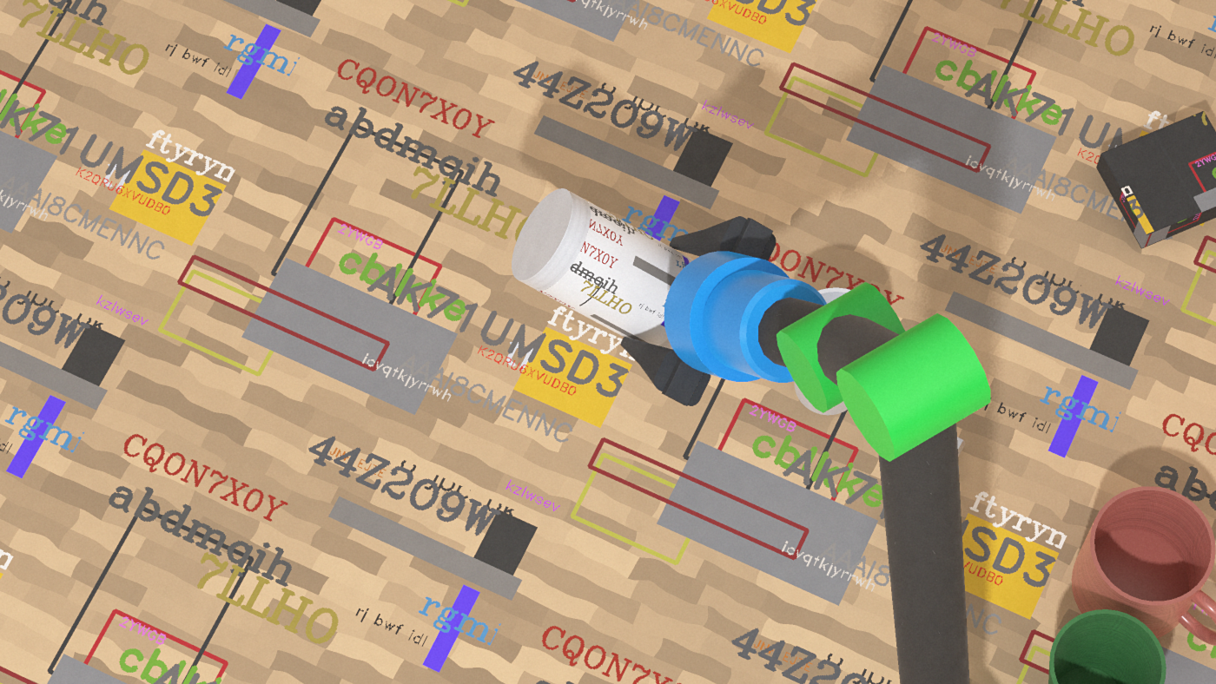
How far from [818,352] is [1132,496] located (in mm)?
436

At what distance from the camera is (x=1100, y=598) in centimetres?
207.0

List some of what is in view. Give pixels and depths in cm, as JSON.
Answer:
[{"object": "box", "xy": [1164, 179], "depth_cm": 222.1}]

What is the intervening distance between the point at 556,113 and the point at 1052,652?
57.2 cm

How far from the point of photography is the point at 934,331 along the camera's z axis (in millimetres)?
1540

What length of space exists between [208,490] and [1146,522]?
67.1 centimetres

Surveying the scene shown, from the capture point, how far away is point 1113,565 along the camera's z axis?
7.003ft

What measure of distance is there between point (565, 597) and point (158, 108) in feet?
1.63

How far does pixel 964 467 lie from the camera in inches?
85.30

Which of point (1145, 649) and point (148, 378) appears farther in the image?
point (148, 378)

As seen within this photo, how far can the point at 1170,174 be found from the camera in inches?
87.49

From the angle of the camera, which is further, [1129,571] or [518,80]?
[518,80]

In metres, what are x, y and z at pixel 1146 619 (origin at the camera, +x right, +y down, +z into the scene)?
(0.371, 0.191, 2.065)

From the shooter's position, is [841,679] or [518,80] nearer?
[841,679]

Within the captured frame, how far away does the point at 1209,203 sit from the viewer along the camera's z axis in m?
2.21

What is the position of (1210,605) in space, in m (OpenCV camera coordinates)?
(0.411, 0.180, 2.045)

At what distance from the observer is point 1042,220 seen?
223.8 centimetres

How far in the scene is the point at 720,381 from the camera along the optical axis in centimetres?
219.2
